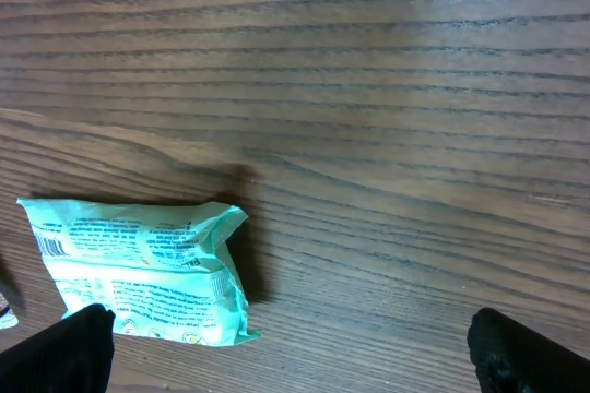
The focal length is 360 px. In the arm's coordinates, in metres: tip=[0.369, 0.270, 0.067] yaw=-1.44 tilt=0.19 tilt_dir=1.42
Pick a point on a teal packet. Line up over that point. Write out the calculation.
Teal packet: pixel (136, 268)
Where the gripper would land: (330, 214)
Offset right in the picture ≈ -0.088 m
Offset up in the picture ≈ -0.025 m
Picture right, in the arm's axes = (cos(yaw), sin(yaw)) = (cos(-1.44), sin(-1.44)) = (0.130, -0.991)
Picture up, in the arm's axes = (-sin(yaw), cos(yaw)) = (0.991, 0.130)
Move = offset right × picture right + offset up × picture up = -0.088 × (0.130, -0.991) + (-0.025) × (0.991, 0.130) = (-0.036, 0.084) m
Target = tip + move = (0.369, 0.270) + (-0.036, 0.084) = (0.333, 0.354) m
Length of the move = √((-0.036)² + 0.084²) = 0.091 m
Lined up to begin with (within 0.02 m)? 0.091 ≥ 0.02, so no
